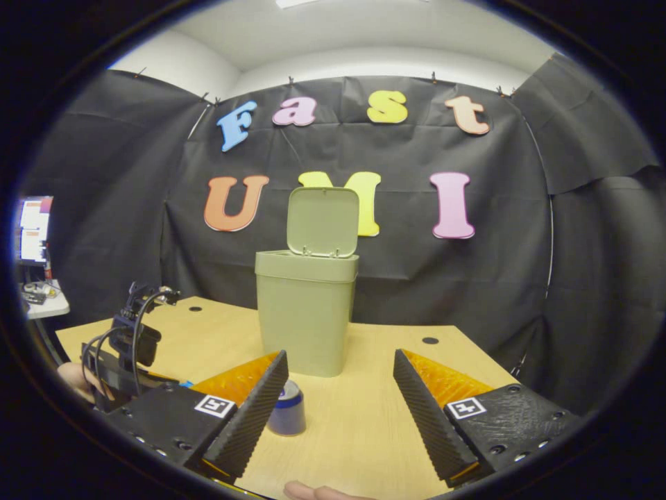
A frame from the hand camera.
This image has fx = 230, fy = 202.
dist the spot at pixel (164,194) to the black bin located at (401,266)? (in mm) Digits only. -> no black bin in view
Point to a can. -> (288,410)
Compare the depth of the spot at pixel (408,259) and the bin. Which is farther? -> spot at pixel (408,259)
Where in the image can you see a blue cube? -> no blue cube in view
